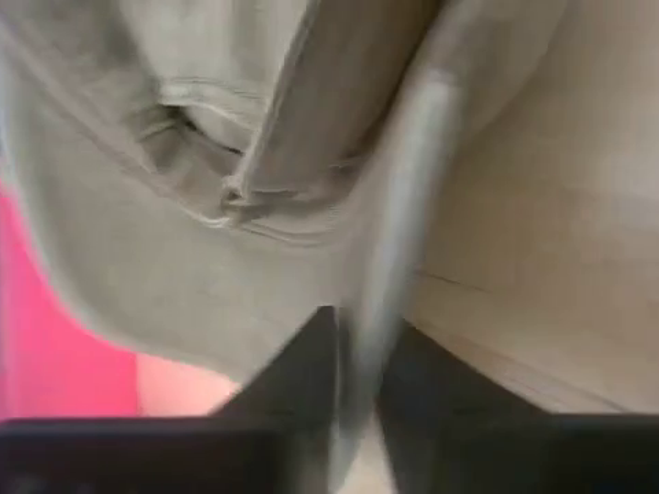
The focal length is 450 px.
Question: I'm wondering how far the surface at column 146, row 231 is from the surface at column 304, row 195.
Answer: around 66 millimeters

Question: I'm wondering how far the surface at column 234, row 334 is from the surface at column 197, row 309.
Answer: around 17 millimeters

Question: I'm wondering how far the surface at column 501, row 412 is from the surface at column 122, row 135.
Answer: around 135 millimeters

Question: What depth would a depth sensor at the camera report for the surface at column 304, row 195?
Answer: around 134 millimeters

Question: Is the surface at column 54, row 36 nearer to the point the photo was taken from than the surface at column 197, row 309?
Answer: yes

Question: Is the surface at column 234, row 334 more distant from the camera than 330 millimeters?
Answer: no

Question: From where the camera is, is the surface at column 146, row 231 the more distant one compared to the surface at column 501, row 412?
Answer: yes

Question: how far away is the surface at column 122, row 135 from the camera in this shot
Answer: around 142 millimeters

